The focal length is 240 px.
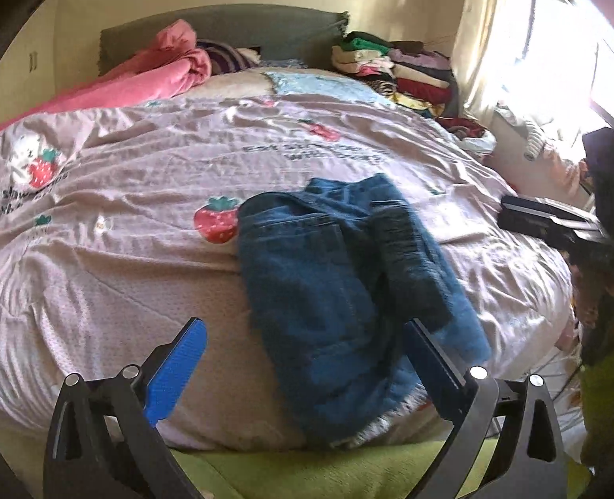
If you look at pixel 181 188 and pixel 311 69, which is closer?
pixel 181 188

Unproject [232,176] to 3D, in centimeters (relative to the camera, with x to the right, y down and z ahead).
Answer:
(-9.2, -9.2, 28.4)

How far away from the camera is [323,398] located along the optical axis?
11.5cm

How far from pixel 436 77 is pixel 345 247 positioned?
2.03m

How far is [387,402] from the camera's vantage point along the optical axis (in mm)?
119

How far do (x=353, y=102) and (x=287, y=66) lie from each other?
123.3cm

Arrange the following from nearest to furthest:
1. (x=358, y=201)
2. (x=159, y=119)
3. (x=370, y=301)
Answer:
(x=370, y=301) < (x=358, y=201) < (x=159, y=119)

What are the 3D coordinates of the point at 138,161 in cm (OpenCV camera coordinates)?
(-25.0, -13.2, 27.9)

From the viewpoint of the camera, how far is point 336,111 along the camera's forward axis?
22.57 inches

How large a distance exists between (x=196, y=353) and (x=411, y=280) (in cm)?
13.1

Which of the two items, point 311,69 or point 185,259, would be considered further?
point 311,69

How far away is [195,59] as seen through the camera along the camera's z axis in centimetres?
75.0

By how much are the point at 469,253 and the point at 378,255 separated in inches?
6.91

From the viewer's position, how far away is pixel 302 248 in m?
0.17

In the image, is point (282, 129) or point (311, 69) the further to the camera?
point (311, 69)

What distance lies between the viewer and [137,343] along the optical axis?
0.14 metres

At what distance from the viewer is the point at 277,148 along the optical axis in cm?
34.4

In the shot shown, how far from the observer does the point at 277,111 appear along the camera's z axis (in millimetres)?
458

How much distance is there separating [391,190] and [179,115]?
0.43 metres

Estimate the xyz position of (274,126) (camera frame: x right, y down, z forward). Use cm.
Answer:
(-5.9, -22.9, 40.8)

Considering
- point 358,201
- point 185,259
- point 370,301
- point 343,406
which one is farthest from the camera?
point 358,201

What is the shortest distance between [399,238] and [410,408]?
12.1cm

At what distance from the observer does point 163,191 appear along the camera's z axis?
24.5 centimetres
